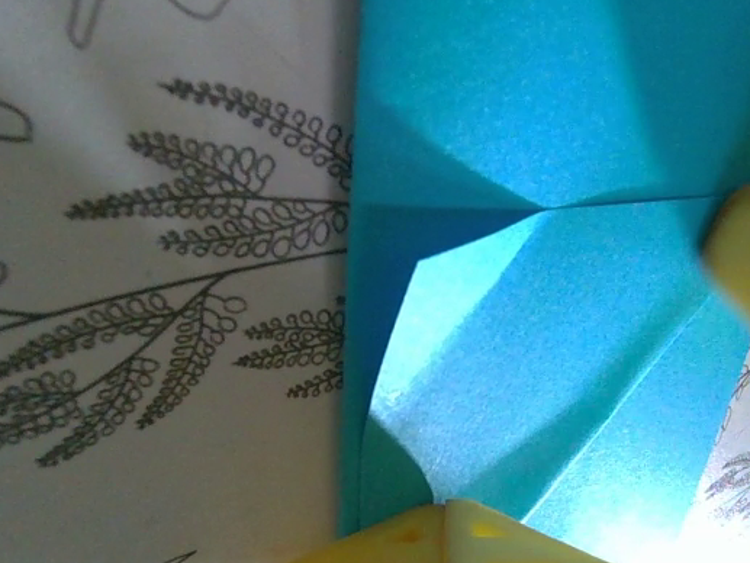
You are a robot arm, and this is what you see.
approach-axis distance from the gripper tips to the teal paper sheet at x=560, y=128 (millimeters): 7
side offset from the jaws to the teal paper sheet at x=560, y=128 (millimeters; count left as positive): -15
the teal paper sheet at x=560, y=128 above/below tool axis (wrist cam) (millimeters; positive means down): -63
